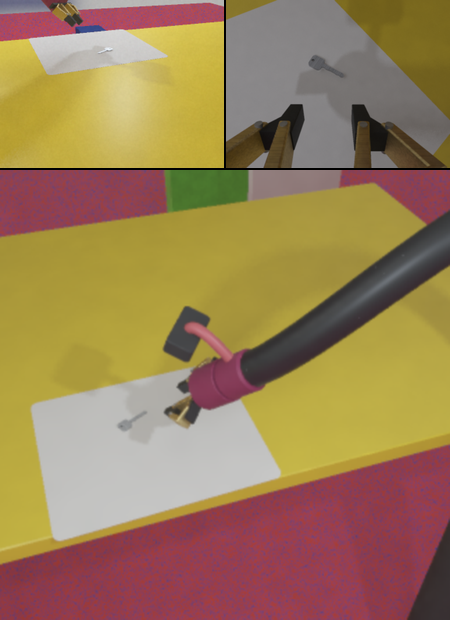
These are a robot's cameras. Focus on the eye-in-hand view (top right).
What's the distance from the claw tips to the key at pixel (321, 64)? I need it in meters. Just the number.

0.10

